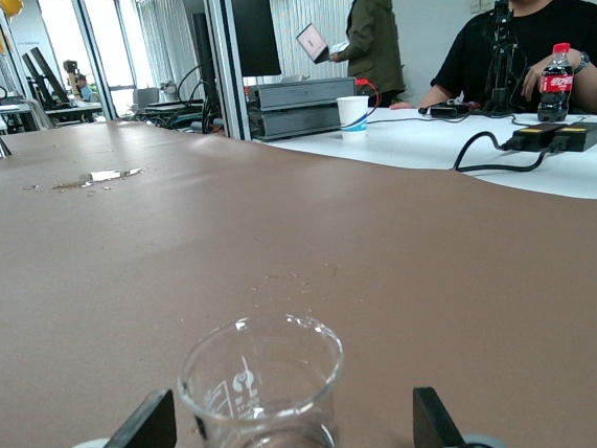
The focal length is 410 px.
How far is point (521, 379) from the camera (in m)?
0.184
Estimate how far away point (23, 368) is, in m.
0.220
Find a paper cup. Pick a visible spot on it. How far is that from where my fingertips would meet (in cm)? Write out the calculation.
Where the fingertips would meet: at (295, 392), depth ≈ 16.4 cm
Paper cup: at (353, 107), depth ≈ 83.1 cm
Ahead = object depth - fingertip depth = 83.1 - 16.4 = 66.7 cm
Right of the fingertips ≈ 7.6 cm
Down from the fingertips ≈ -34.4 cm
Straight-line distance = sqrt(ahead^2 + right^2 + down^2) = sqrt(66.7^2 + 7.6^2 + (-34.4)^2) = 75.4 cm
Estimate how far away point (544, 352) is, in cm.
20.0
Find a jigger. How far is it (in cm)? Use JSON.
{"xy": [0, 150], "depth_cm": 96.3}
